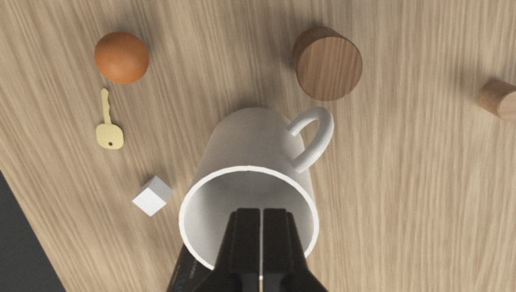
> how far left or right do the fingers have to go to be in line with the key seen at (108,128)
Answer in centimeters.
14.0 centimeters to the left
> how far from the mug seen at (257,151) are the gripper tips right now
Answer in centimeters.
11.0 centimeters
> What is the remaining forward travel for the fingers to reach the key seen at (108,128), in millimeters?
201 millimeters
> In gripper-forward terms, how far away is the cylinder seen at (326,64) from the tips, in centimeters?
13.3 centimeters
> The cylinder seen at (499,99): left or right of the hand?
right
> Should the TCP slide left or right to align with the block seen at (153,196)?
left
